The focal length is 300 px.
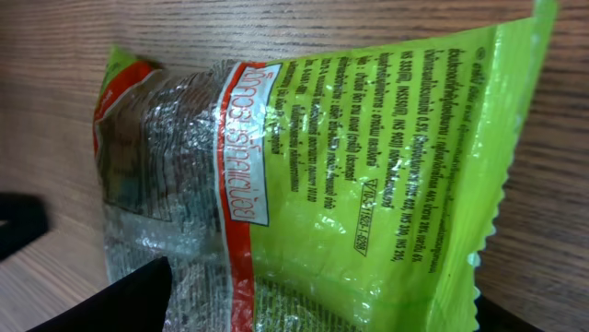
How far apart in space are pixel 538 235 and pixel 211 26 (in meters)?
0.136

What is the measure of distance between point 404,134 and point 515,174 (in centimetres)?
4.2

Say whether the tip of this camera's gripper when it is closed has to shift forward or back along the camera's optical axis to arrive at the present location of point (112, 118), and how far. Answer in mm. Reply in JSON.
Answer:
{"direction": "forward", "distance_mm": 18}

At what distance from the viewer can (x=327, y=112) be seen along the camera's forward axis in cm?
7.0

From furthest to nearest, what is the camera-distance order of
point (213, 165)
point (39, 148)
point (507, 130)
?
point (39, 148), point (213, 165), point (507, 130)

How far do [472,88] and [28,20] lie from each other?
25.9 centimetres

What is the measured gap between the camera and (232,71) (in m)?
0.086

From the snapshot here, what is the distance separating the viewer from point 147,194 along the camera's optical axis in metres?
0.103

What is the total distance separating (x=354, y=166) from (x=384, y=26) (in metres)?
0.052

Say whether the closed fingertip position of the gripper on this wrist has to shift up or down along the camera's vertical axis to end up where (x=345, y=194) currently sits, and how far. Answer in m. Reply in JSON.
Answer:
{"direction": "up", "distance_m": 0.028}

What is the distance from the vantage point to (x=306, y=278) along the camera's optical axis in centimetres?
8.2

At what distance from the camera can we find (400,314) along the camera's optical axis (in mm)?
72

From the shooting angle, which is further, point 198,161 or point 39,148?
point 39,148

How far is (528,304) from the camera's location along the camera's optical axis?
3.31 inches

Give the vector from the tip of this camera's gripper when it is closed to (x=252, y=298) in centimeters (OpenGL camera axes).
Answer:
(-1.2, -0.8, 0.0)

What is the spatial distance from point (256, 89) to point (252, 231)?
4.0 centimetres

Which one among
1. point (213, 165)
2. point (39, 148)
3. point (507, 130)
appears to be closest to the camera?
point (507, 130)

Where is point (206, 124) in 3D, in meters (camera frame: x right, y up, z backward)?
(-0.024, 0.011, -0.083)

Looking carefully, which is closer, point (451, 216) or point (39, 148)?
point (451, 216)

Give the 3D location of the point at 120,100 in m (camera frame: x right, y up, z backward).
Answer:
(-0.066, 0.025, -0.113)

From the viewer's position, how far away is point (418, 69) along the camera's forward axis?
2.50 inches

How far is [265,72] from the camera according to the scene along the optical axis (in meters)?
0.081

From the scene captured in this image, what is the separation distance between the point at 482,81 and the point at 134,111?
10.4cm

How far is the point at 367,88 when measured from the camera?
6.8 centimetres

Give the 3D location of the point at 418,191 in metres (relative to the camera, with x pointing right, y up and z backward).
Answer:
(0.028, -0.006, -0.065)

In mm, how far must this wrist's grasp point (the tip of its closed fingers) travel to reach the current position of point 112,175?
78
